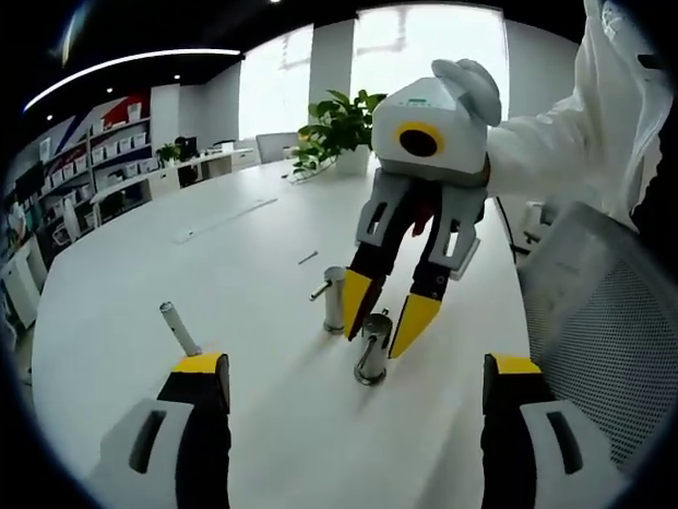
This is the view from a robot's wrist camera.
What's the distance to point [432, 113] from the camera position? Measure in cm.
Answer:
9.7 cm
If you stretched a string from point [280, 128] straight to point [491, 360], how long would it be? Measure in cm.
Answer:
371.5 cm
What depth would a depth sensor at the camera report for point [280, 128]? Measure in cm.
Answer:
307.6 cm
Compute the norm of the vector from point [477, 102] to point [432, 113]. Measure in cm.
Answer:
3.4 cm
